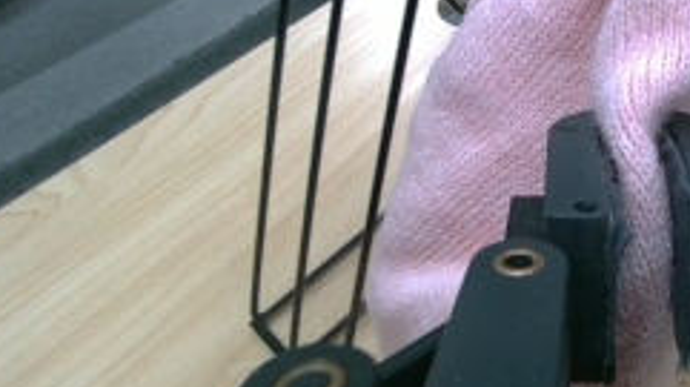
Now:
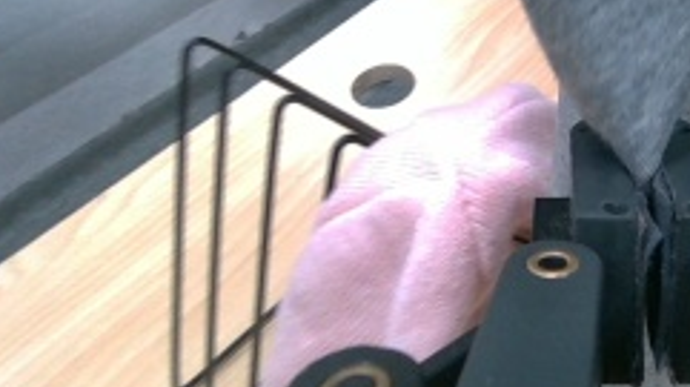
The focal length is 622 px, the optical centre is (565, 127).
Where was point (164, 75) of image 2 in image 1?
[216, 23]
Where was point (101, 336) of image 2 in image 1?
[170, 253]
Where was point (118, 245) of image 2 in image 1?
[188, 157]
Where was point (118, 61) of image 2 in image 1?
[172, 6]
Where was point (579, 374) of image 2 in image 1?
on the gripper
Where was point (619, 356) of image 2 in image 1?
on the gripper
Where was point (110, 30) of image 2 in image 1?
out of view
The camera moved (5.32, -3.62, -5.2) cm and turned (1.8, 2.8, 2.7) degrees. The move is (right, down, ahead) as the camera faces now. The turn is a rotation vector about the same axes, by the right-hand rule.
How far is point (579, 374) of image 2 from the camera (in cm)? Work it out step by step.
In image 1: it moves with the camera, so can't triangulate
Depth ~ 5.5 cm
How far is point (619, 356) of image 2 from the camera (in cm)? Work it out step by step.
In image 1: it moves with the camera, so can't triangulate
Depth ~ 8.0 cm
